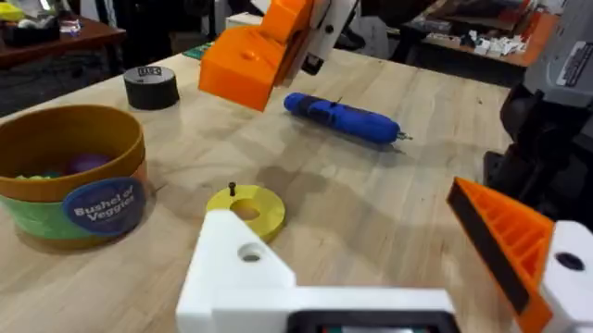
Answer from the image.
Query: For this image, determine the depth of the spot at column 44, row 16. (in m) Tell me briefly.
Result: About 1.22 meters.
Query: Which one is farther, camera-wise: the spot at column 512, row 57 or the spot at column 108, row 99? Tell me briefly.
Result: Looks like the spot at column 512, row 57.
Query: how far is it the spot at column 68, row 86 to the spot at column 44, row 16
(in m) Tell me briefly.
Result: Somewhere around 2.13 meters.
Query: What's the spatial distance between the spot at column 33, row 77 and the spot at column 521, row 20 in m? Tell me briefly.
Result: About 3.79 meters, straight-line.
Query: Check whether the distance from the camera to the spot at column 184, row 243 exceeds 0.25 meters. Write 1 for yes and 0 for no.
Result: 1
Query: From where this photo was taken, how far away is the spot at column 33, row 77 in m? Tell me briefly.
Result: Approximately 3.09 meters.
Query: Checking: how far is the spot at column 68, row 86 from my camera right now in m? Tell me briefly.
Result: Roughly 3.02 meters from the viewpoint.
